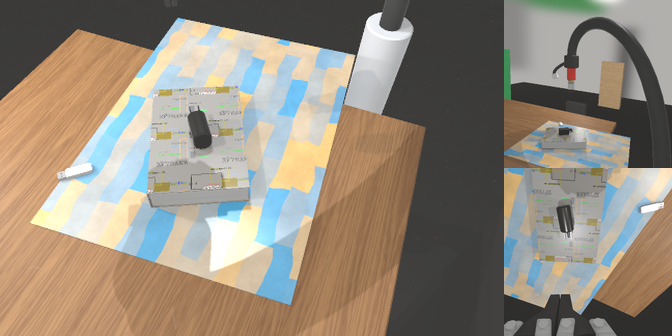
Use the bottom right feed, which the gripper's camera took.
d(the plug @ [565, 219], pixel [597, 203]) = 7.3 cm
pixel [561, 216] distance from viewpoint = 22.2 cm
point-to-point distance the book @ [584, 209]–the USB stick @ [651, 207] = 14.8 cm
lens-to-USB stick @ [651, 207] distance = 28.7 cm
farther from lens, the book @ [584, 209] or pixel [631, 264] = pixel [631, 264]
pixel [590, 220] compared to the plug @ [565, 219], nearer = the plug @ [565, 219]
pixel [607, 237] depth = 31.7 cm
closer: pixel [597, 203] or pixel [547, 294] = pixel [597, 203]
